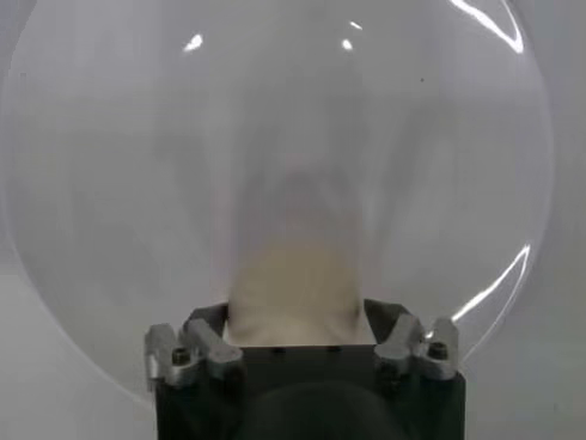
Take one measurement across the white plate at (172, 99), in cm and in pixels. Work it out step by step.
Actual size ≈ 33.5 cm
Opposite edges: (4, 196), (549, 196)
Size in pixels = 549 − 4 = 545 px
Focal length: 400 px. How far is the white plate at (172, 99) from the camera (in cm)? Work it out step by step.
Depth = focal length × actual size / size in pixels = 400 × 33.5 / 545 = 24.6 cm
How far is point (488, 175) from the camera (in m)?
0.251
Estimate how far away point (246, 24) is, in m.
0.239
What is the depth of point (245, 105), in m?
0.244
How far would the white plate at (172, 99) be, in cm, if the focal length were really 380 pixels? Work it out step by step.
Depth = focal length × actual size / size in pixels = 380 × 33.5 / 545 = 23.4 cm
